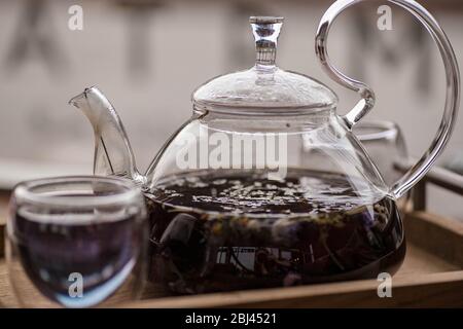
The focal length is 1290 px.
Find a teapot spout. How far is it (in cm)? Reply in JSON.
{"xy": [107, 136], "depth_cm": 72.0}
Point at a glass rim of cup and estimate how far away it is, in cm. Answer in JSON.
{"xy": [76, 200], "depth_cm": 60.2}
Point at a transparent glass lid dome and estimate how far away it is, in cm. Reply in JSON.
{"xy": [264, 82], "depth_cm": 71.3}
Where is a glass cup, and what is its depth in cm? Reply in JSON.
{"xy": [76, 242], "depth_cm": 60.3}
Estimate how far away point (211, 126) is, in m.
0.719
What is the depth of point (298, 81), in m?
0.718
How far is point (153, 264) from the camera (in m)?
0.684
